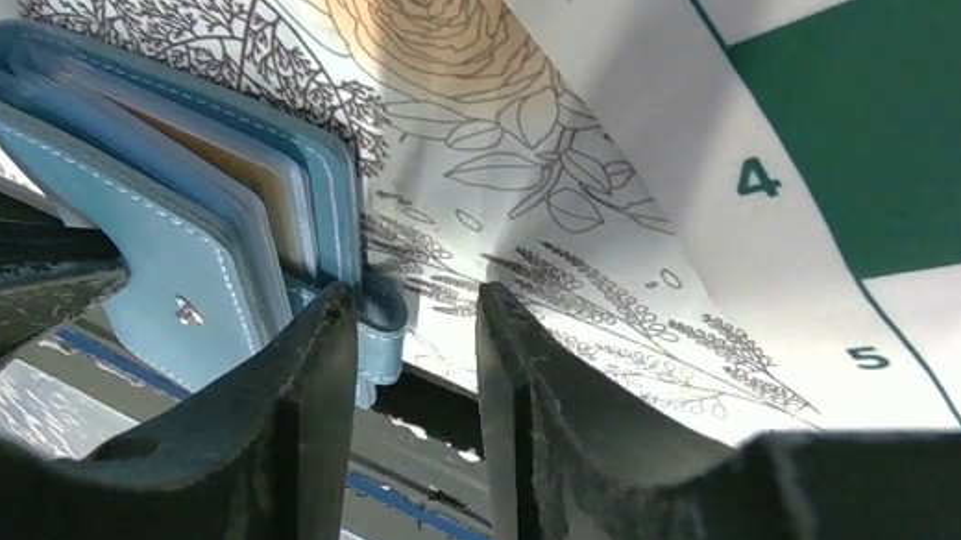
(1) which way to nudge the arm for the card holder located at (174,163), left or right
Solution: left
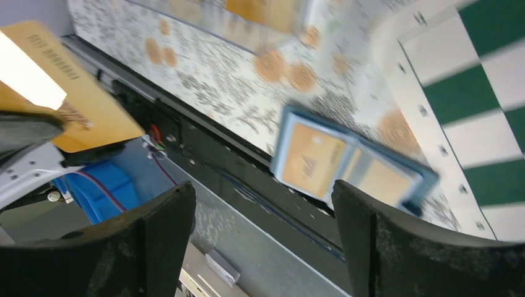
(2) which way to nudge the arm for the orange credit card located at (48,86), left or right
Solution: left
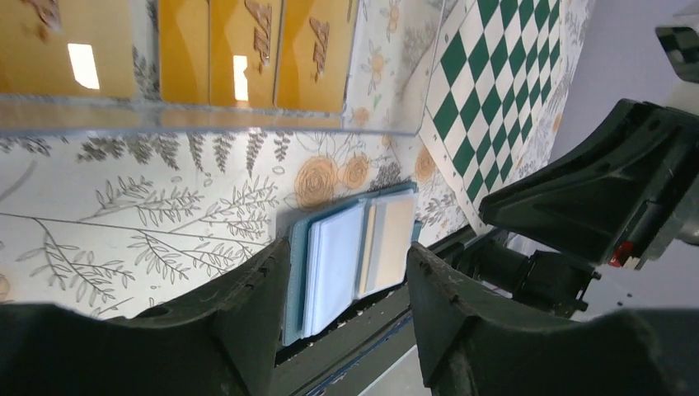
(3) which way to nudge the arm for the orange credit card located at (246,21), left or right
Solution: left
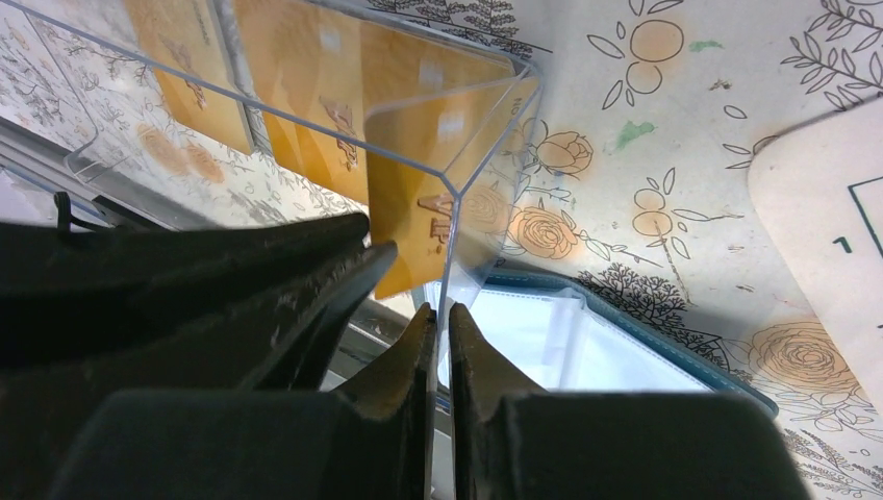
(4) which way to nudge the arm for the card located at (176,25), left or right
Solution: left
